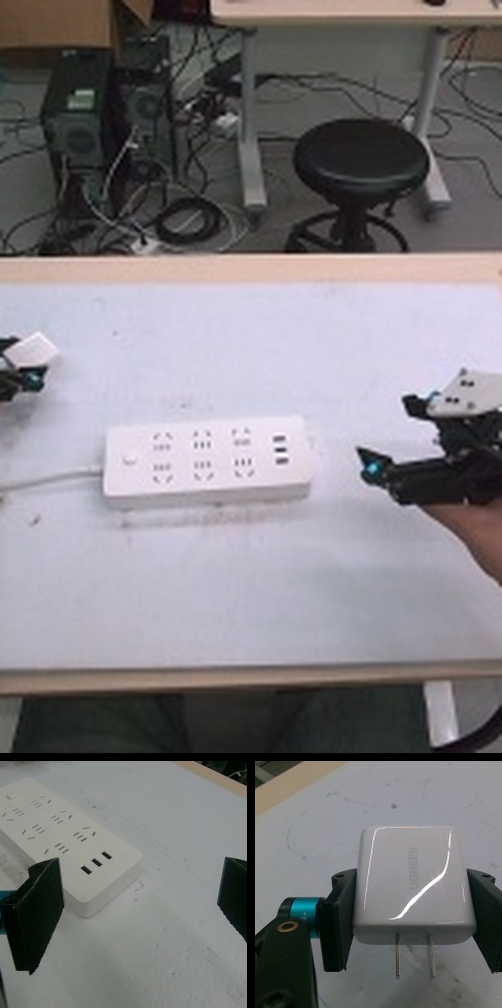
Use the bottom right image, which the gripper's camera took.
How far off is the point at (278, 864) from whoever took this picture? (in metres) about 0.186 m
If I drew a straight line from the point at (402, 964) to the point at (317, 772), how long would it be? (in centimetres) about 22.3 cm
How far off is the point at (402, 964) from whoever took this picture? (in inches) about 5.2 in
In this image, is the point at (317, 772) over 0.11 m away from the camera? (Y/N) Y
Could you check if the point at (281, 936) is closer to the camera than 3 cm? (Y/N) N
